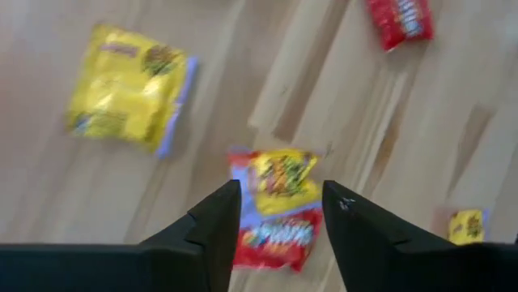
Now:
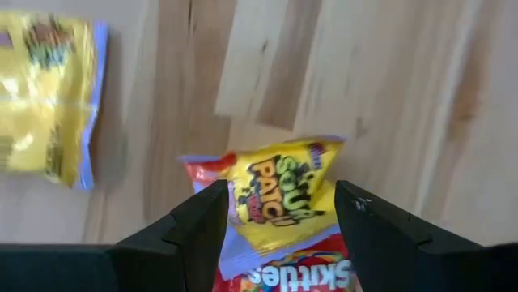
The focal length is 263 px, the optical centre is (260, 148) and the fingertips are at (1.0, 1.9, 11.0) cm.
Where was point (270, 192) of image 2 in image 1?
[280, 175]
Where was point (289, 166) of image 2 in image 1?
[292, 162]
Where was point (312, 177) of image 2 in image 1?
[304, 170]
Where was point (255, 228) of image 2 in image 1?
[264, 197]
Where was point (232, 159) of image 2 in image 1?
[257, 154]
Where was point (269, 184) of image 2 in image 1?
[280, 170]
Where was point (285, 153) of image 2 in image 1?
[290, 155]
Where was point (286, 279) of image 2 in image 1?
[274, 233]
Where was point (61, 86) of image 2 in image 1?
[162, 88]
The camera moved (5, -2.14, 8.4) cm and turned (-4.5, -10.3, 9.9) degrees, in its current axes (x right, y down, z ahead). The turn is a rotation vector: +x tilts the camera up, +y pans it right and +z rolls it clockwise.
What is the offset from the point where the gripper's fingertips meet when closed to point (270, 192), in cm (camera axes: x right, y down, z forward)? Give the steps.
In image 1: (280, 175)
Lens distortion: small
With the camera's turn undone = (280, 175) rotated by (4.5, 10.3, -9.9) degrees = (331, 147)
Disparity in x = 331 - 270 = 61 px
Pixels from centre = 331 - 260 = 71 px
Depth = (focal length · move right - pixels from centre · move ahead) / disparity = (263 · 5 - 71 · 8.4) / 61 = (1315 - 596.4) / 61 = 718.6 / 61 = 11.8 cm
Right of the camera = (x - centre x) · depth / focal length = (270 - 260) · 11.8 / 263 = 0.4 cm
Down from the camera = (y - centre y) · depth / focal length = (192 - 148) · 11.8 / 263 = 2.0 cm
Offset = (right, down, depth) - fingertips = (0.4, 2.0, 11.8) - (1.0, 1.9, 11.0) = (-0.6, 0.1, 0.8) cm
Would the fingertips close on that exact spot? maybe
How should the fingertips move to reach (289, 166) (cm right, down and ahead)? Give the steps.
In image 1: (292, 162)
Lens distortion: small
With the camera's turn undone = (292, 162) rotated by (4.5, 10.3, -9.9) degrees = (342, 131)
Disparity in x = 342 - 289 = 53 px
Pixels from centre = 342 - 260 = 82 px
Depth = (focal length · move right - pixels from centre · move ahead) / disparity = (263 · 5 - 82 · 8.4) / 53 = (1315 - 688.8) / 53 = 626.2 / 53 = 11.8 cm
Right of the camera = (x - centre x) · depth / focal length = (289 - 260) · 11.8 / 263 = 1.3 cm
Down from the camera = (y - centre y) · depth / focal length = (166 - 148) · 11.8 / 263 = 0.8 cm
Offset = (right, down, depth) - fingertips = (1.3, 0.8, 11.8) - (1.0, 1.9, 11.0) = (0.3, -1.1, 0.8) cm
Would the fingertips close on that exact spot? maybe
